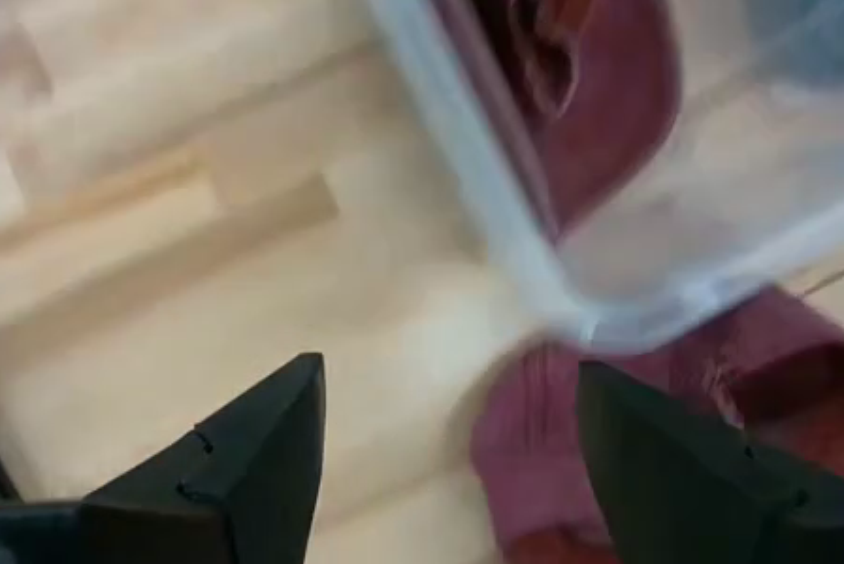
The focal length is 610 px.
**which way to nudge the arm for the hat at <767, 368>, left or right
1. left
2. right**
2.

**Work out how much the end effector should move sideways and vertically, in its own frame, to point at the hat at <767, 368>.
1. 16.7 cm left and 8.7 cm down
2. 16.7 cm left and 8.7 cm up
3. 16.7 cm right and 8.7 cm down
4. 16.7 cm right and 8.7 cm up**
3.

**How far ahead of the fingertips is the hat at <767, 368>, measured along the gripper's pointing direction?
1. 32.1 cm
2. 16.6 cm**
2.

